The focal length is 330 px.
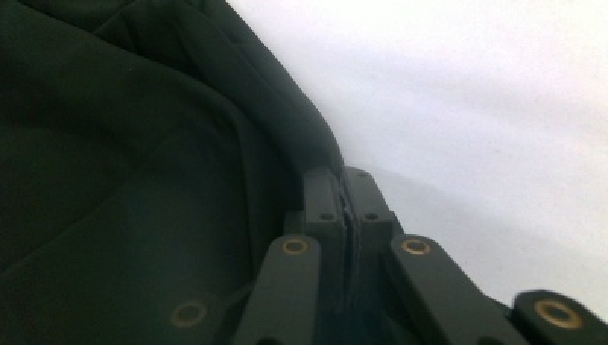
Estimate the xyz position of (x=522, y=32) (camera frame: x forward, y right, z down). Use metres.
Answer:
(0.147, 0.098, -0.063)

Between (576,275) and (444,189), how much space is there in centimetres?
4.9

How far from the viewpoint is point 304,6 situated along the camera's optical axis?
15.9cm

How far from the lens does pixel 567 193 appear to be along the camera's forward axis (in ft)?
0.385

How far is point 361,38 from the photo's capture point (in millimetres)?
150

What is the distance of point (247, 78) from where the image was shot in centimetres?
13.8

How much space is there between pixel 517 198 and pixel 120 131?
0.546 feet

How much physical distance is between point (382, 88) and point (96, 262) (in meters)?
0.132

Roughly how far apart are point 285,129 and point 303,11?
0.227 feet

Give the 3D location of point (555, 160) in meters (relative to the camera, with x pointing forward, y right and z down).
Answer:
(0.122, 0.094, -0.005)

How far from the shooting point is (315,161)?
0.395 ft

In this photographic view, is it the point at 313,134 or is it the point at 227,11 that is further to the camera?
the point at 227,11

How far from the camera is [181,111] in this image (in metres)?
0.150

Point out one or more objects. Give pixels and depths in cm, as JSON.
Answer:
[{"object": "garment", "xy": [120, 143], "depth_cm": 14.9}]

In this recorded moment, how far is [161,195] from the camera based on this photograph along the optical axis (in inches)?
5.41

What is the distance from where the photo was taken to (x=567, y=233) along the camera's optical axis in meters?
0.112

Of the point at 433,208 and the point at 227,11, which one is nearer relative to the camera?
the point at 433,208
